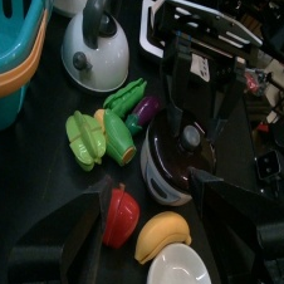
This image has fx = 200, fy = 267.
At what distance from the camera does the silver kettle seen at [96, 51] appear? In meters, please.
0.295 metres.
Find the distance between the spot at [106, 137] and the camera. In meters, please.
0.276 metres.
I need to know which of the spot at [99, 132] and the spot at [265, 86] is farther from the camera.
The spot at [265, 86].
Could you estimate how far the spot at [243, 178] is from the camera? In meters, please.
0.382 metres.
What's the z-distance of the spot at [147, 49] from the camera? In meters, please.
0.397 metres.
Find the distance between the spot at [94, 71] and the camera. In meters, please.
0.304 metres.
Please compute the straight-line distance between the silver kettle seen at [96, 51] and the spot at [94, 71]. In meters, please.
0.022 metres.
